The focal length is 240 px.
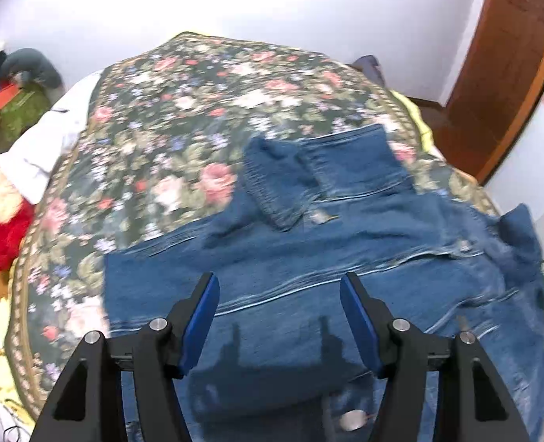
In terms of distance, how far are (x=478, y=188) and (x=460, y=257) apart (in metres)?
0.18

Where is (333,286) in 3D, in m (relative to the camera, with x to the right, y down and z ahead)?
(0.055, 0.058, 0.206)

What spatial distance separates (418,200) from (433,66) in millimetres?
2050

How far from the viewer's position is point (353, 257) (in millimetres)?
223

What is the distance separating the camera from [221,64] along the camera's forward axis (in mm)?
514

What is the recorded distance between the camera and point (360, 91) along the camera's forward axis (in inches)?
18.00

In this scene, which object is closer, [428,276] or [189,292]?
[428,276]

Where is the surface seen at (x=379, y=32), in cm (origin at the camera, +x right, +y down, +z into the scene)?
(71.9, -127.4, 113.6)

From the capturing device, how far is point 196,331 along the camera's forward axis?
82 mm

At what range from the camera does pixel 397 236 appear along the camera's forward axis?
0.24m

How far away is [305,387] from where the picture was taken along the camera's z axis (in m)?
0.16

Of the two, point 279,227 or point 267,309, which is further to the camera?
point 279,227

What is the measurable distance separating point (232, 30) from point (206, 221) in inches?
52.33

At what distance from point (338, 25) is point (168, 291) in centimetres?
163.6

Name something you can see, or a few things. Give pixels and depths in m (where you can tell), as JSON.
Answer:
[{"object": "door", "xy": [514, 62]}, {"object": "blue denim jacket", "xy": [318, 262], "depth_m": 0.224}, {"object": "floral bedspread", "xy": [185, 120], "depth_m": 0.330}]

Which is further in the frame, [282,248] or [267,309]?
[282,248]

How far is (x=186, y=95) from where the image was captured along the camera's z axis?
45.8 cm

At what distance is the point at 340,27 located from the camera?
1.10 metres
